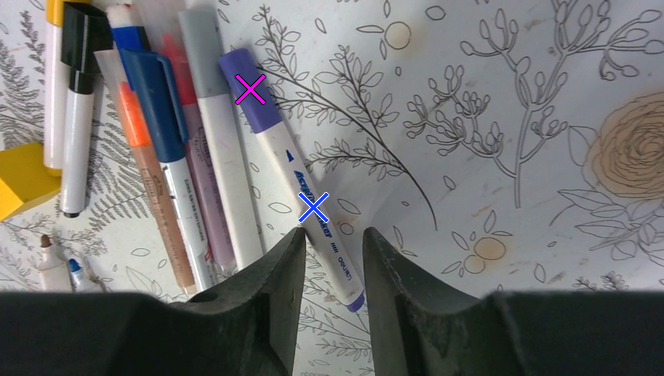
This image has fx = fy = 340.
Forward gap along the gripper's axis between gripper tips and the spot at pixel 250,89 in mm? 29
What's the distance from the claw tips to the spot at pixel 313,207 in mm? 15
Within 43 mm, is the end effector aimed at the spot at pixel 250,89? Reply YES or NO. NO
